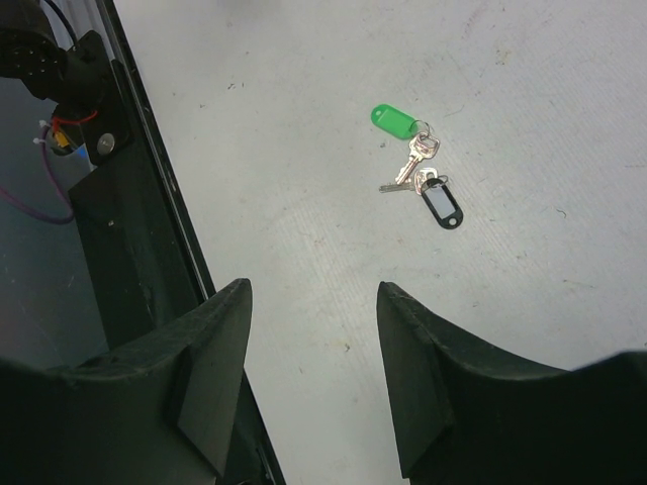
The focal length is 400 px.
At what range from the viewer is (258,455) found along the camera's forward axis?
1.229 ft

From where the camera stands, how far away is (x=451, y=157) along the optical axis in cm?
35.1

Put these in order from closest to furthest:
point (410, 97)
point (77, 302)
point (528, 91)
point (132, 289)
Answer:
point (528, 91) < point (410, 97) < point (132, 289) < point (77, 302)

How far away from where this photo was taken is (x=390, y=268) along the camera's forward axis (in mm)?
355

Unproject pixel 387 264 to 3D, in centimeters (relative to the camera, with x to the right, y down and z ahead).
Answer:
(5.9, 2.1, 35.6)

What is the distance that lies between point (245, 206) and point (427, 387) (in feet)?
1.187

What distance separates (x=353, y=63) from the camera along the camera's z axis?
0.402 meters

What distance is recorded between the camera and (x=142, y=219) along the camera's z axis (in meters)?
0.472

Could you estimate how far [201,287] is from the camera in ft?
1.403

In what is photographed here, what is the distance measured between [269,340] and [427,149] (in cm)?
23.3

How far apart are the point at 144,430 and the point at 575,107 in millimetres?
376

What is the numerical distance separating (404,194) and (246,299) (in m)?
0.249

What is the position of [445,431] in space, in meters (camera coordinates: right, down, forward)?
(0.022, 0.034, 0.071)

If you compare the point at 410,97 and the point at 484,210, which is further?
the point at 410,97

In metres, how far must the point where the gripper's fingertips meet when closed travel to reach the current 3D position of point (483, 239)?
0.228

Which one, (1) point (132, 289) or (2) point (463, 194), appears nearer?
(2) point (463, 194)

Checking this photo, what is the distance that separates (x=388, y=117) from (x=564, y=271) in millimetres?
200

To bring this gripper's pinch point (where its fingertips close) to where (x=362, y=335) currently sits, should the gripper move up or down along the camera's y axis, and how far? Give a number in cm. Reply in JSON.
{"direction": "down", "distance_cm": 6.6}

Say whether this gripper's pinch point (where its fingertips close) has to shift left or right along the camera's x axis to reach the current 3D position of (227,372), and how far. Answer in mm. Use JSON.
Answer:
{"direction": "left", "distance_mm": 24}

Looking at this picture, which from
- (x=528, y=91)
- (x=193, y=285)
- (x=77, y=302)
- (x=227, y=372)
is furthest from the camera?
(x=77, y=302)

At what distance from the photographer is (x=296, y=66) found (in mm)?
427

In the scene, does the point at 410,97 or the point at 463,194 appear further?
the point at 410,97

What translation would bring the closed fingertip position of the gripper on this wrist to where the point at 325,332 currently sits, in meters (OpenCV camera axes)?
(0.006, 0.066, 0.218)

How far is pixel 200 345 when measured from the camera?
0.087 m

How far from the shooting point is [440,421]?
7.4 cm

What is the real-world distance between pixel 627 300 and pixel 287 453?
11.99 inches

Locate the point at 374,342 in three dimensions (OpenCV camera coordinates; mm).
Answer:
(47, 88, 349)
